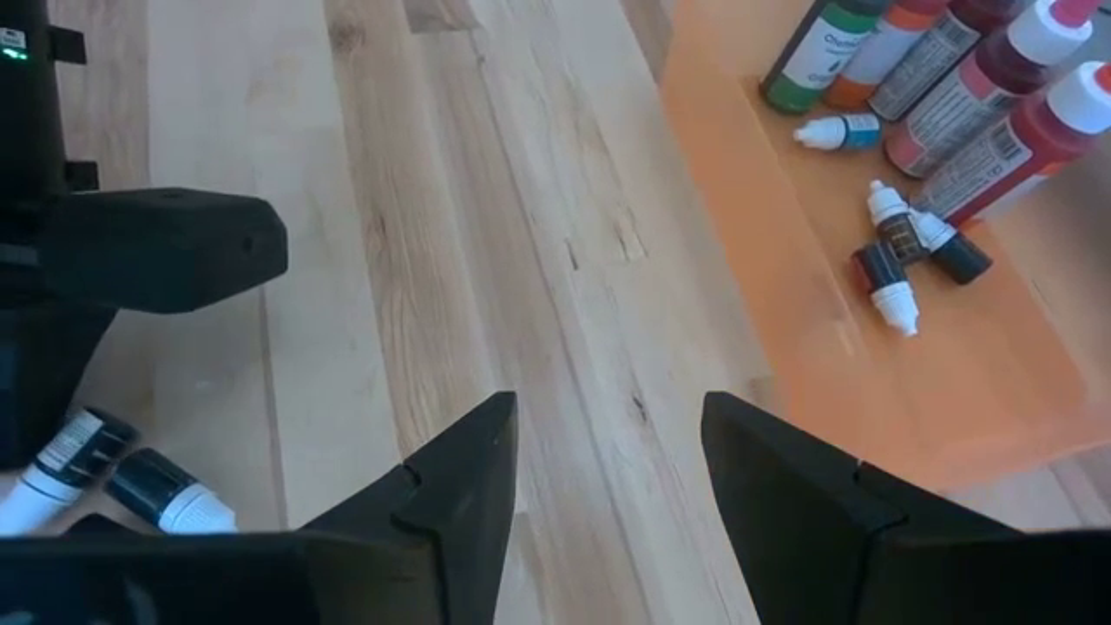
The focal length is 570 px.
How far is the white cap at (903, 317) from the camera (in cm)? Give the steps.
Actual span ≈ 2.6 cm
Opposite edges: (888, 287), (912, 335)
Span in the image = sqrt((912 - 888)^2 + (335 - 287)^2) = 54 px
Depth = focal length * actual span / span in the image = 570 * 2.6 / 54 = 27.4 cm
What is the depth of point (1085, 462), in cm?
27.0
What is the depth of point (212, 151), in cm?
26.5
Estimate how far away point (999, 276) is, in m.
0.307
